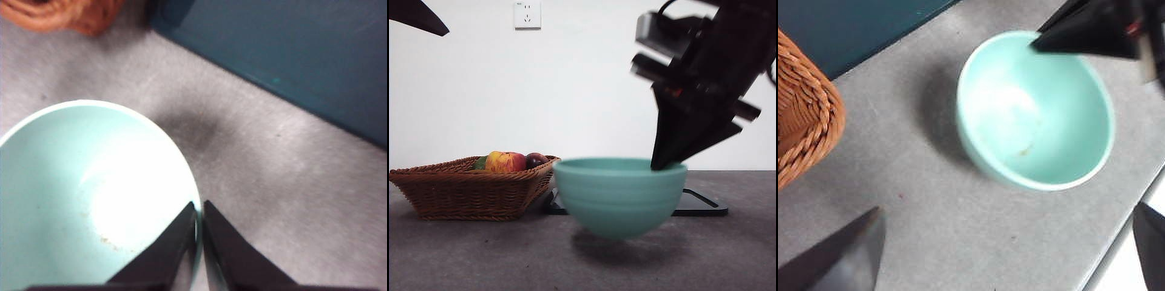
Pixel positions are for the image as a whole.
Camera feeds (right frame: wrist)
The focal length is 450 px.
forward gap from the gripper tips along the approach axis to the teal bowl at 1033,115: 26.2 cm.
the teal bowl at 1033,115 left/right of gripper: Right.
